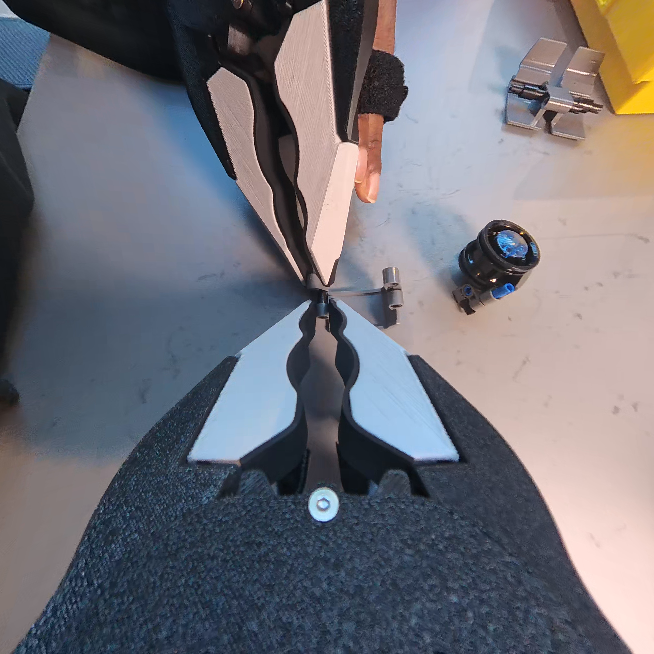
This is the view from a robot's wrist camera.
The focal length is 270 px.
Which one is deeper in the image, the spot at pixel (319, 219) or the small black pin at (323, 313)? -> small black pin at (323, 313)
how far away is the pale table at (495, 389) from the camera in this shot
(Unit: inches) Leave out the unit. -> 6.0
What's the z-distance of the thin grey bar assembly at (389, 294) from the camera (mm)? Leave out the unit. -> 149
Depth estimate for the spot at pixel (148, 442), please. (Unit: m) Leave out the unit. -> 0.066
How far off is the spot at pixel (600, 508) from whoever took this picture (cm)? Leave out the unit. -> 14.0
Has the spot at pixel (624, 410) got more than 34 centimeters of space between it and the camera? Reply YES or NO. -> NO
